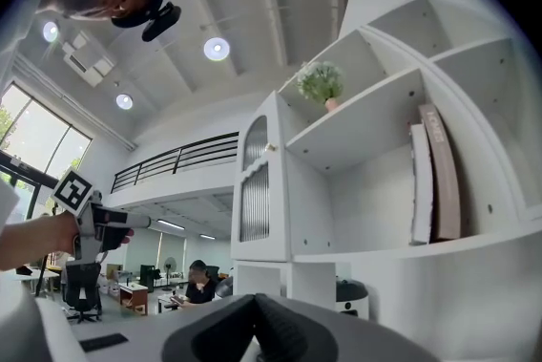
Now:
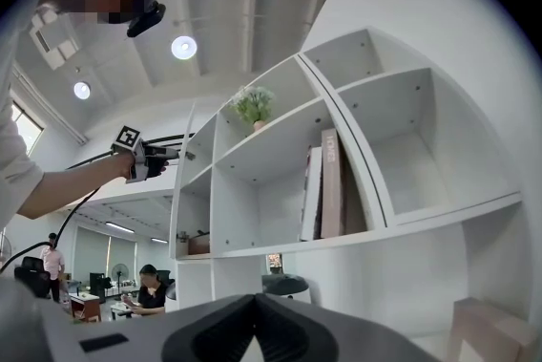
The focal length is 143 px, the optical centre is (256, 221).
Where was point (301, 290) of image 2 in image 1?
[359, 298]
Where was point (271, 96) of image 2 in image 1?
[339, 73]
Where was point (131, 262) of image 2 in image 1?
[180, 256]
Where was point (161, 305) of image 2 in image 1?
[208, 300]
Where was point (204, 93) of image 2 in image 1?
[245, 91]
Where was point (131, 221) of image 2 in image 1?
[181, 218]
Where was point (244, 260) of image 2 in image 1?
[321, 264]
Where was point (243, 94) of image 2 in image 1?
[310, 69]
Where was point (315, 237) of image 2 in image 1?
[432, 237]
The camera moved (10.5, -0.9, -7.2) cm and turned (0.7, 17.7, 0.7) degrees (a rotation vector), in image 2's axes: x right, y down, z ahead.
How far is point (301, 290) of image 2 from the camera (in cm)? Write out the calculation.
Same point in image 1: (359, 298)
Lens distortion: too large to triangulate
Estimated depth ≈ 111.2 cm
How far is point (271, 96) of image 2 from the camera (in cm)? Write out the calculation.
Same point in image 1: (339, 73)
Lens distortion: too large to triangulate
Estimated depth ≈ 45.1 cm
